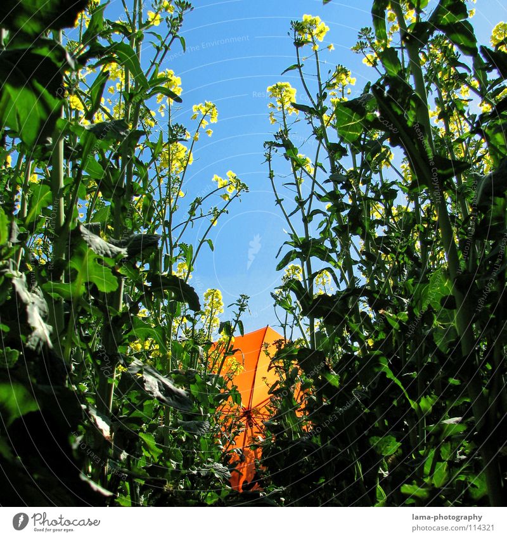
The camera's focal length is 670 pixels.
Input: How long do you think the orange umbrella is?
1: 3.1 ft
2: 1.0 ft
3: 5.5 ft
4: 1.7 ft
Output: 1
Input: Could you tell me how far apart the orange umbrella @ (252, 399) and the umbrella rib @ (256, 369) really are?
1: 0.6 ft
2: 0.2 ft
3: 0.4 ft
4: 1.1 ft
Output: 1
